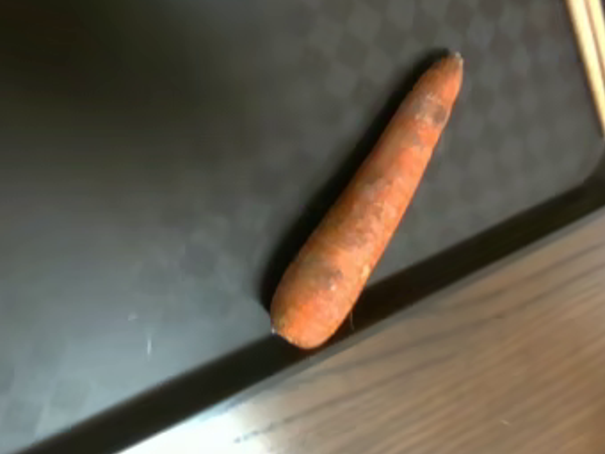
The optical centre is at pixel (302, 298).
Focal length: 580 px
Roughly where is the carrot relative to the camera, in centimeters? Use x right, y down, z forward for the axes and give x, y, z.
(1.3, -1.6, 20.9)
